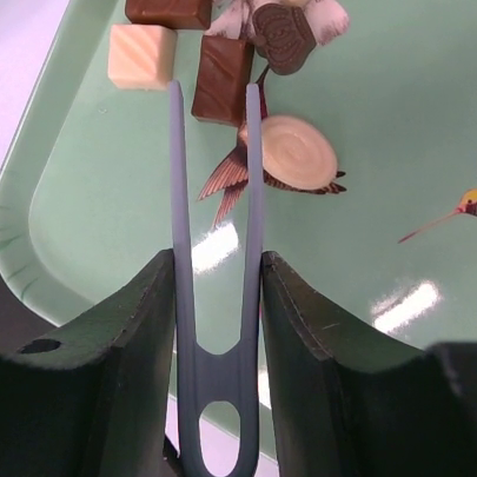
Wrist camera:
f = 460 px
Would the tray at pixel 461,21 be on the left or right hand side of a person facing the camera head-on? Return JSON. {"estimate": "left"}
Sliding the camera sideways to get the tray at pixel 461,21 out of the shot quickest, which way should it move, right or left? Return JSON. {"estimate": "left"}
